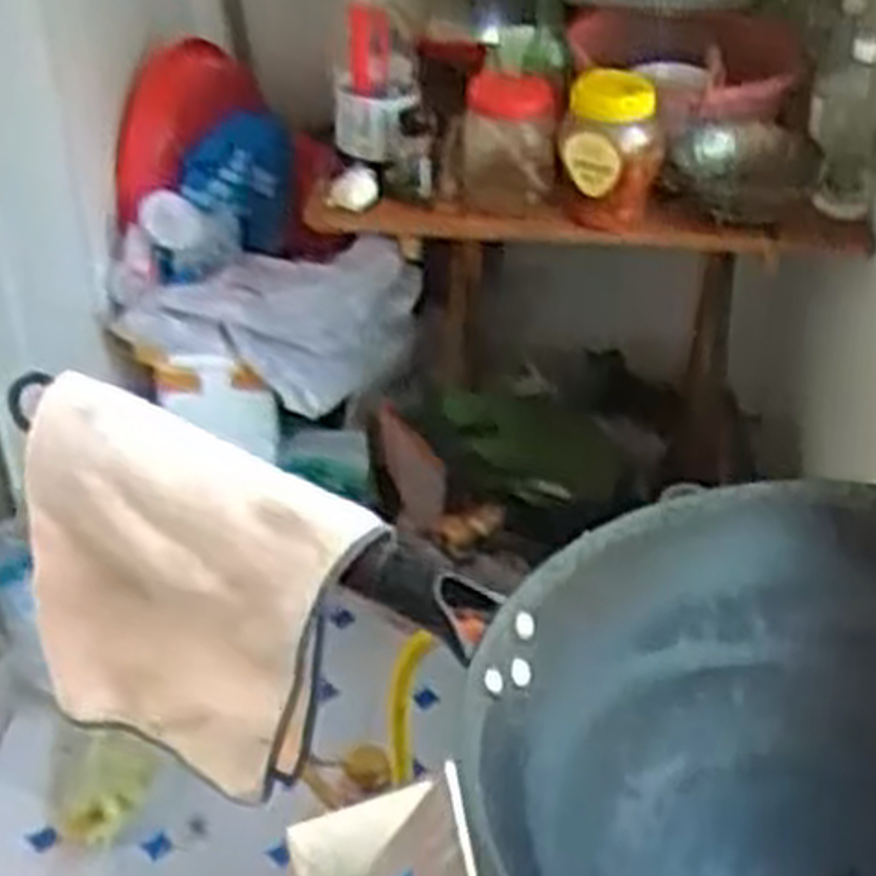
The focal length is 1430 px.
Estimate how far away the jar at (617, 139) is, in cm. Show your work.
Edges: (608, 67), (608, 232)
Real span ≈ 18.6 cm
Apparent span = 232 − 67 = 165 px
Depth = focal length × real span ÷ apparent span = 1430 × 18.6 ÷ 165 = 161.2 cm
